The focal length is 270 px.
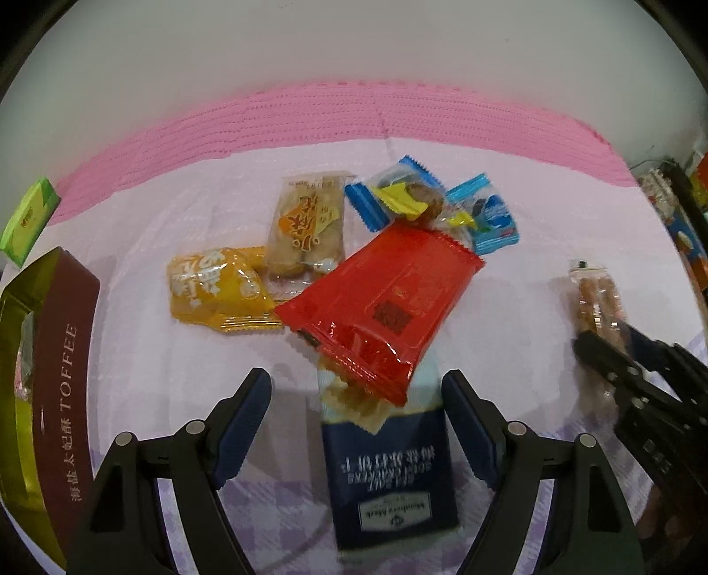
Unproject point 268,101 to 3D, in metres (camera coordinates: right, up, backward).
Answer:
(-0.095, 0.218, -0.234)

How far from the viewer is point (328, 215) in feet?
0.458

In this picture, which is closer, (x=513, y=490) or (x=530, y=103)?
(x=513, y=490)

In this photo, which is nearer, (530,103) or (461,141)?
(461,141)

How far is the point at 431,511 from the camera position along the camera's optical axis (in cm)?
7.5

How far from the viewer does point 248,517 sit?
0.088 meters

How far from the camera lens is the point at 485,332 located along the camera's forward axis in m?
0.122

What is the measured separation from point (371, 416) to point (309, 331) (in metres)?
0.039

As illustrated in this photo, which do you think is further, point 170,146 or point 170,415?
point 170,146

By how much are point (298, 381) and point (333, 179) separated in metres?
0.121

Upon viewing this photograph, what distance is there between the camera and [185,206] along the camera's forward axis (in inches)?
6.81

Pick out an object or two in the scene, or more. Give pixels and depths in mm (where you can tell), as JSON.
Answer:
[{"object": "small green box", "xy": [29, 217]}, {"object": "clear biscuit packet", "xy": [305, 230]}, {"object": "yellow packet", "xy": [212, 288], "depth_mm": 121}, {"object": "navy cracker packet", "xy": [390, 477], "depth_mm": 82}, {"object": "red packet", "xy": [380, 304], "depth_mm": 106}]

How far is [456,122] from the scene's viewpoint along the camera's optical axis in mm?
207

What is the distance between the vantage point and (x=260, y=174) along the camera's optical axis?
18.1 cm

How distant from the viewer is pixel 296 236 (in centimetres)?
13.1

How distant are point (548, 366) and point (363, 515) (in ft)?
0.365

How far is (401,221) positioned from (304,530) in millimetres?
154

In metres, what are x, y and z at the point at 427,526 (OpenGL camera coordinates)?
(0.026, -0.083, -0.072)
